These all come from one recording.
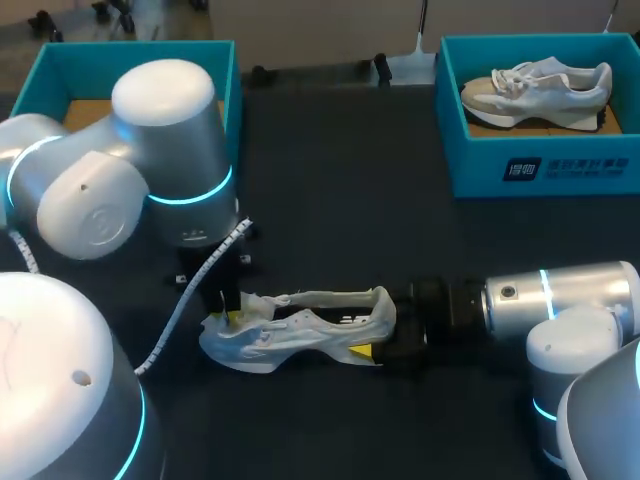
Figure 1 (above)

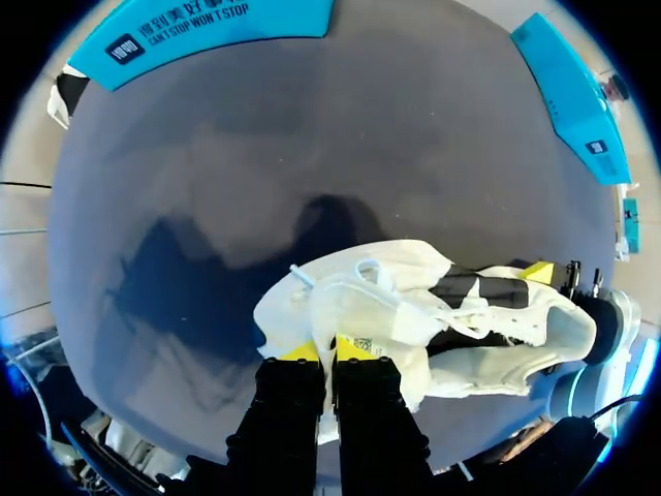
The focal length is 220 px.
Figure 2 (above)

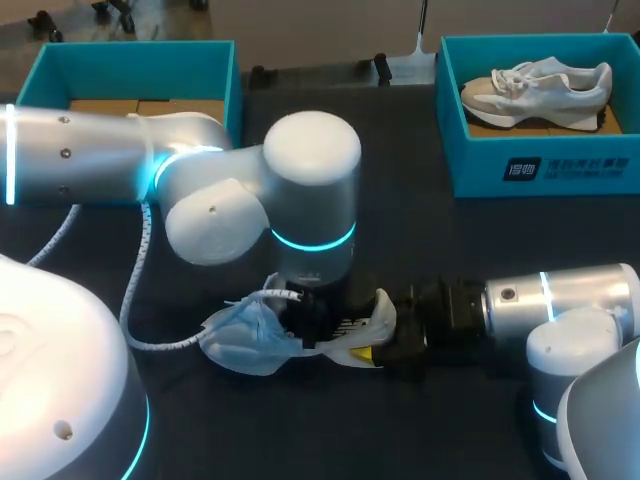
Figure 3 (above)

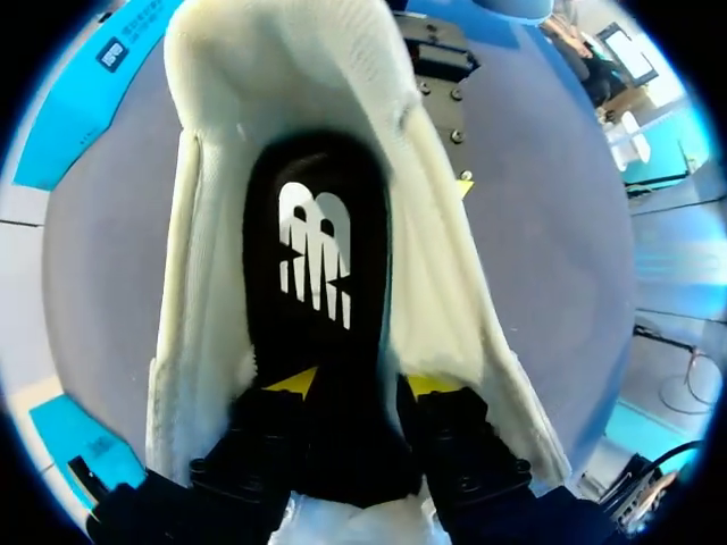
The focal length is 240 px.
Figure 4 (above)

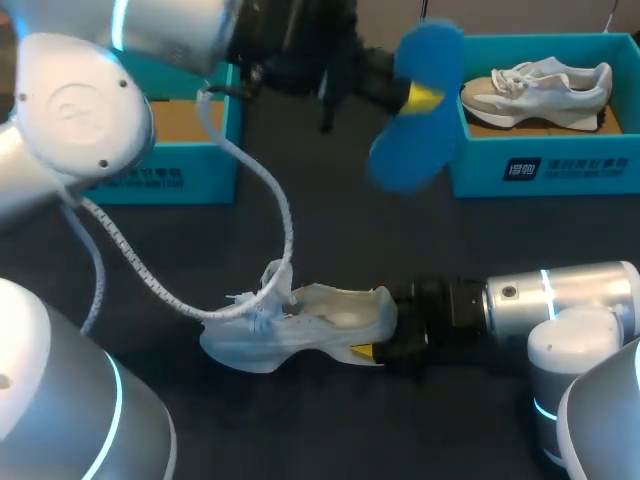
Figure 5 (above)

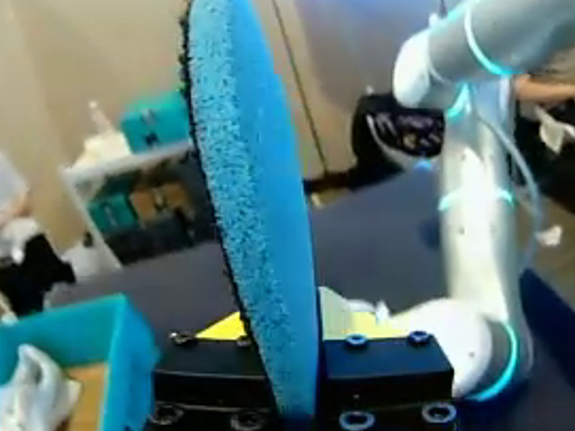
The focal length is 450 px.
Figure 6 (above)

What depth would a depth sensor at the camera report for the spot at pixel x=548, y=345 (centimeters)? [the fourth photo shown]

Looks like 13.8 centimeters.

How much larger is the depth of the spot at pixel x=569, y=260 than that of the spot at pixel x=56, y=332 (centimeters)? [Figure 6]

Approximately 81.8 centimeters.

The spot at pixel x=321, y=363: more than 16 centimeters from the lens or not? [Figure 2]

No

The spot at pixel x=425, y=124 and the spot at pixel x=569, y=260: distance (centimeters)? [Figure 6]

Roughly 82.9 centimeters in a straight line.

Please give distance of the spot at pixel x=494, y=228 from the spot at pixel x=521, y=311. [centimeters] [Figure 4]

Roughly 5.9 centimeters in a straight line.

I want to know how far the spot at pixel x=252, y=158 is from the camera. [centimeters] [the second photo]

Estimated at 16.5 centimeters.

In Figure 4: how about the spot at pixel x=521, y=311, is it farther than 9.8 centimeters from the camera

Yes

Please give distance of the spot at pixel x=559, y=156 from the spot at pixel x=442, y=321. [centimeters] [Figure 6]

Looks like 167.0 centimeters.

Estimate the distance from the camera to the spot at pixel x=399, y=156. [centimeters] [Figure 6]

Maybe 165.8 centimeters.

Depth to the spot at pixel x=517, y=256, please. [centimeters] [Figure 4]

About 13.6 centimeters.

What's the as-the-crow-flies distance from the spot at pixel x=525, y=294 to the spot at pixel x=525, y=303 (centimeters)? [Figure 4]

About 0.6 centimeters apart.

